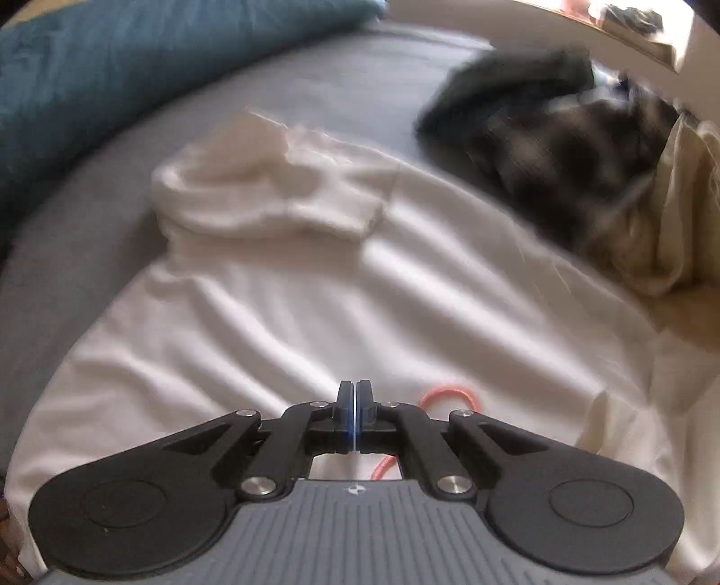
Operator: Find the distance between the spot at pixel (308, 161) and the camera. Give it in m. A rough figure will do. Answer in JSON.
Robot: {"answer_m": 0.31}
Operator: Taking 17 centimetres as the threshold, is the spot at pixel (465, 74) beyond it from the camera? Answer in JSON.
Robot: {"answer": true}
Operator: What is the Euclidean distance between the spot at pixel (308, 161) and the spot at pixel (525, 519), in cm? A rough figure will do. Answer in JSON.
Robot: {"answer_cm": 33}
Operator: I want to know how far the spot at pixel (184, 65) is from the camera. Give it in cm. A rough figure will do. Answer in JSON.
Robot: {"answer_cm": 41}
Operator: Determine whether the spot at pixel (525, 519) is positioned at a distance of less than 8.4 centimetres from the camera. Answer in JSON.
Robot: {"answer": true}
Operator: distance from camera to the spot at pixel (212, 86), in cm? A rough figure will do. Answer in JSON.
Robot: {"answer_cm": 49}
